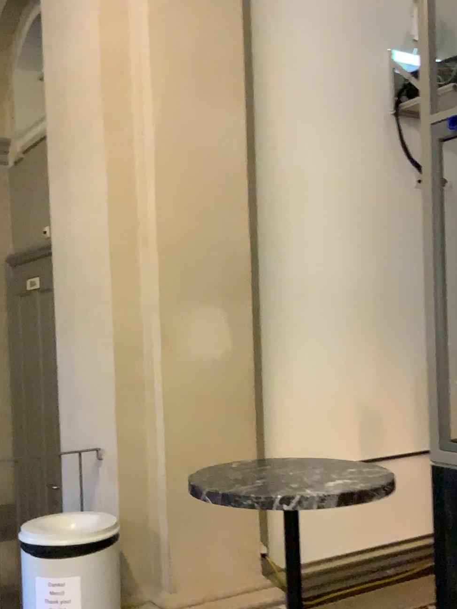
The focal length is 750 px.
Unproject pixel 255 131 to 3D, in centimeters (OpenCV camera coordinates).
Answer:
(16, -98, 439)

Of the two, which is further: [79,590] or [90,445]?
[90,445]

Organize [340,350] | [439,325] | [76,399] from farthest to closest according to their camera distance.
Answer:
[340,350], [76,399], [439,325]

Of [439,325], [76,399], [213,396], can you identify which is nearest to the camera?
[439,325]

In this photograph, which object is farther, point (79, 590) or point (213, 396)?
point (213, 396)

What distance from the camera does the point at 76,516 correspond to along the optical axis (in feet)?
11.3

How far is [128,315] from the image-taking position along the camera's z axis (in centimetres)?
377

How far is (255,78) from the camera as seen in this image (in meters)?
4.41

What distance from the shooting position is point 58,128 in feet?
14.3

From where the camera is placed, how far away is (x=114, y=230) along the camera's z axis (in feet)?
12.5

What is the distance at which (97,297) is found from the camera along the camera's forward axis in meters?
3.84

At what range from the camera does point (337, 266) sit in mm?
4699

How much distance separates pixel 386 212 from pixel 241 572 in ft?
8.11

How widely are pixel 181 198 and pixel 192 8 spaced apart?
966 mm

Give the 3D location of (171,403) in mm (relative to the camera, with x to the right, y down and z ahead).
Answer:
(-283, 490, 3701)

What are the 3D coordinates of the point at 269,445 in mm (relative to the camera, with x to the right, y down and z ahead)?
(242, 821, 4348)

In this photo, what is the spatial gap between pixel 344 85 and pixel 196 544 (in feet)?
9.61

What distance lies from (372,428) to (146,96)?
246 cm

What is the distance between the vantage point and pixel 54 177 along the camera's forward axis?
440 centimetres

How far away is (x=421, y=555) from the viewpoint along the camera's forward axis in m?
4.71

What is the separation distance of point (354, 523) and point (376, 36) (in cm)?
311

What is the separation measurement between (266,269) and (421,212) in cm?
112
